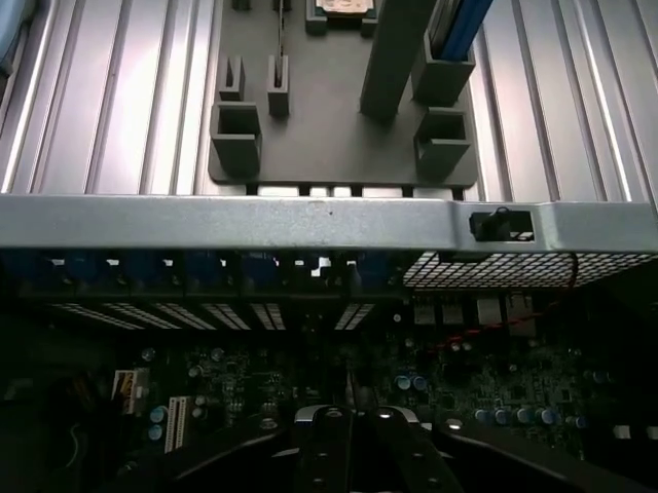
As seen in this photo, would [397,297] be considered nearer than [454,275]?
Yes

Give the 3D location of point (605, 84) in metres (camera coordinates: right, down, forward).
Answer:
(0.247, -0.149, 0.356)

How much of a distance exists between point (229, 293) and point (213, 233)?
0.04 meters

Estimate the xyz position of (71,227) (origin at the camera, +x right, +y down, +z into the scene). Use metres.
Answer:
(-0.072, -0.007, 0.113)

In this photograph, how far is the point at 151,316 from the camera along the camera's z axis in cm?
19.5

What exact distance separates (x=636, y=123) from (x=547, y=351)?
231 mm

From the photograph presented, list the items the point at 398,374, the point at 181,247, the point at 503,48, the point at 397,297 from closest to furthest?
the point at 181,247, the point at 397,297, the point at 398,374, the point at 503,48

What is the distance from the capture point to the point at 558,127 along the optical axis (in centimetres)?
34.0

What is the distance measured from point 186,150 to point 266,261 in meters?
0.21

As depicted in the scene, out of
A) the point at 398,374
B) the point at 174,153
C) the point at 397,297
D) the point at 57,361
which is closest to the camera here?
the point at 397,297

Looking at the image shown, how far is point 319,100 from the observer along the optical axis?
1.077ft

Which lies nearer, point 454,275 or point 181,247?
point 181,247

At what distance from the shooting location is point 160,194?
301mm

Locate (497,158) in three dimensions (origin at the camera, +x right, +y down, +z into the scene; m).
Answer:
(0.137, -0.076, 0.327)

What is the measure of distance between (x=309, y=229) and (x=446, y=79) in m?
0.25

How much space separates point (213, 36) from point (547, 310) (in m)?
0.34

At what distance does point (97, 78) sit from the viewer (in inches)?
12.94

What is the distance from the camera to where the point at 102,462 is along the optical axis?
8.36 inches

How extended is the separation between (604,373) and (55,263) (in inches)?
12.02

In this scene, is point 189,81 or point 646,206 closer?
point 646,206

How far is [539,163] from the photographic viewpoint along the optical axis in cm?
32.7

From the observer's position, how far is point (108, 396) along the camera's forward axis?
0.23 meters

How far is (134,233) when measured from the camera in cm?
11.3
